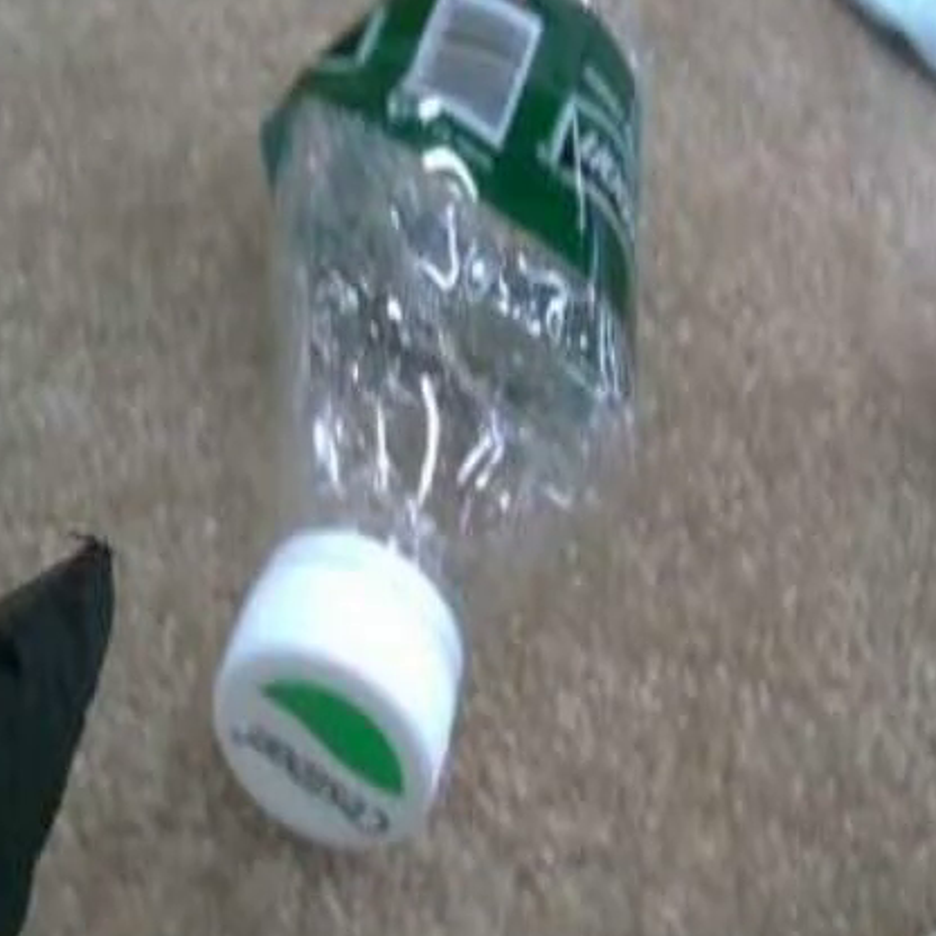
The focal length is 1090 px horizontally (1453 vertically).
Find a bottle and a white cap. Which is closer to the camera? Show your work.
Bottle: at (453, 154), depth: about 20.5 cm
White cap: at (340, 671), depth: about 14.3 cm
Comparison: 14.3 < 20.5
Closer: white cap
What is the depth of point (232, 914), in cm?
15.8
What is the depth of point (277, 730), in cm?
15.0
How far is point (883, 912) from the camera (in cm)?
18.3
